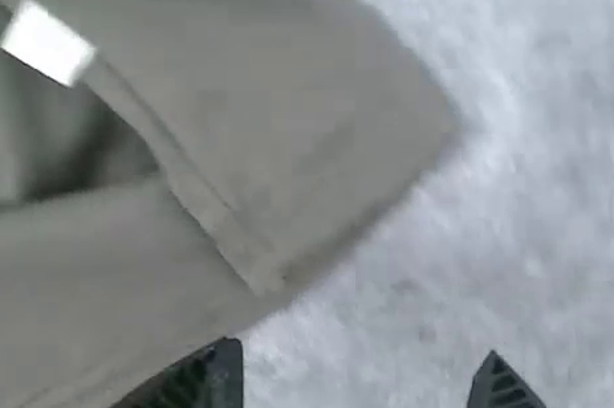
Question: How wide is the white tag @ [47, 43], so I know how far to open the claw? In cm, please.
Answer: 1.4 centimeters

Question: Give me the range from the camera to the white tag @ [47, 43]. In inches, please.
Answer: 5.6 inches

